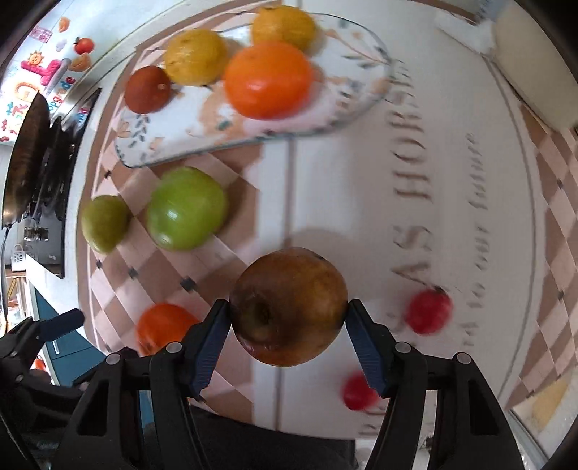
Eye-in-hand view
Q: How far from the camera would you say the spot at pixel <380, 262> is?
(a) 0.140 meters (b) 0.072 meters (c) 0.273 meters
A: a
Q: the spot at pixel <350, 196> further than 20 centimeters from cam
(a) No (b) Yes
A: a
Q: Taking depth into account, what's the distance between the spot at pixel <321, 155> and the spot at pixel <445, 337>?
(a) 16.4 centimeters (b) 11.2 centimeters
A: a
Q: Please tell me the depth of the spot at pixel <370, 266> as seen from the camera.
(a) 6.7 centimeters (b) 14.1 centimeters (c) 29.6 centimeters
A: b
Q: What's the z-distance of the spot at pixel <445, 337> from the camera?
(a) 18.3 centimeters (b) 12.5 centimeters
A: b
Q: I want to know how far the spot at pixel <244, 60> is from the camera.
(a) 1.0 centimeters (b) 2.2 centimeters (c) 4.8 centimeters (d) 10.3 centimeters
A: d
